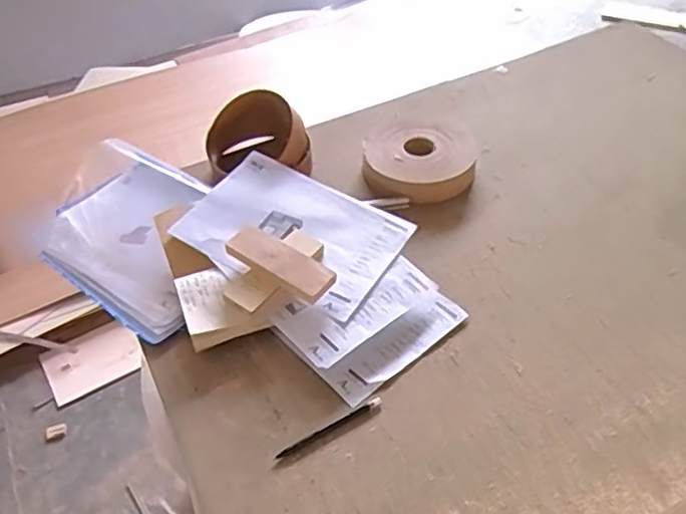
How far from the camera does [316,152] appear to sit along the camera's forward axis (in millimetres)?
1113

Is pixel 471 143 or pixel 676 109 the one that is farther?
pixel 676 109

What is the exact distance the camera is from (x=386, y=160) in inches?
41.26

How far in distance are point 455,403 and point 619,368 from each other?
212 millimetres

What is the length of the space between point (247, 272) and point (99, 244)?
28.5 centimetres

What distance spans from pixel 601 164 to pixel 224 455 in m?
0.778

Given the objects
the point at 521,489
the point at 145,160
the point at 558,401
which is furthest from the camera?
the point at 145,160

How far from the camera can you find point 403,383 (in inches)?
30.71

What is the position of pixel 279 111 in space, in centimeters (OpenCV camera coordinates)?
(-10.8, -24.6, 108.1)

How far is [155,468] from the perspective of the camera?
5.213 ft

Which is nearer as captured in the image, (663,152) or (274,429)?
(274,429)

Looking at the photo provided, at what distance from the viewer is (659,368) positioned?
78.5cm

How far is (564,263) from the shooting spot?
93.1 cm

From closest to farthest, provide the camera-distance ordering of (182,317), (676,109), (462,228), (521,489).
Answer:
(521,489), (182,317), (462,228), (676,109)

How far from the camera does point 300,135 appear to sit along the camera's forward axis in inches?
40.77

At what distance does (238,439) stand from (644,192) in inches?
29.32

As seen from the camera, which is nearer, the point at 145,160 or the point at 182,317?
the point at 182,317

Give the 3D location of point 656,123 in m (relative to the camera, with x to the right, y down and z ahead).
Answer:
(0.572, -0.242, 1.163)

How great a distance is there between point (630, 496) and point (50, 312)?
1677 millimetres

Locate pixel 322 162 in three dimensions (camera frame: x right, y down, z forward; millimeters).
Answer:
(-36, -164, 1104)

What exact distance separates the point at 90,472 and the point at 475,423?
1.205 meters

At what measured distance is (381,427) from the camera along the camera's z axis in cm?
73.5

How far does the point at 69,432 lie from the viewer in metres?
1.661
